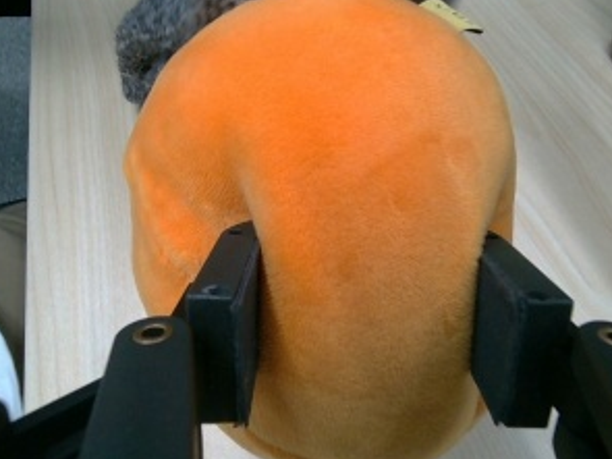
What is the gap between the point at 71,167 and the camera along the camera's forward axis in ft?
0.760

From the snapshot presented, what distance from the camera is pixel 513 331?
0.229ft

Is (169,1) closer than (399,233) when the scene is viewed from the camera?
No

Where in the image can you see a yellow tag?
(453, 11)

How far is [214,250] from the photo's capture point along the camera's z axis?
83 millimetres

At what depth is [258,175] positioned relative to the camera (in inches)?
3.28

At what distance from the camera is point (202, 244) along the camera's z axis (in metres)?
0.096

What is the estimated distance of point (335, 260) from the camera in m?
0.080

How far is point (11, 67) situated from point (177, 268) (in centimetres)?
157.2

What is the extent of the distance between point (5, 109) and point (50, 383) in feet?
4.409

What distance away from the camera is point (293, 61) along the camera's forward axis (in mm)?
84

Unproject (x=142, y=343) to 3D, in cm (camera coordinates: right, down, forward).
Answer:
(-2.3, 1.6, 6.5)

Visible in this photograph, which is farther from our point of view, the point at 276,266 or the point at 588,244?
the point at 588,244

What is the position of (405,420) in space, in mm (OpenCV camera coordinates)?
(19, 36, 85)

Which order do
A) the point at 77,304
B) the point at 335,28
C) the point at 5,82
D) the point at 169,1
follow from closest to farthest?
the point at 335,28 < the point at 169,1 < the point at 77,304 < the point at 5,82

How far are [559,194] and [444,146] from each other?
0.557 ft

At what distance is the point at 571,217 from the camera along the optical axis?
21.0cm

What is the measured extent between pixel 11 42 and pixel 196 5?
161.2 centimetres
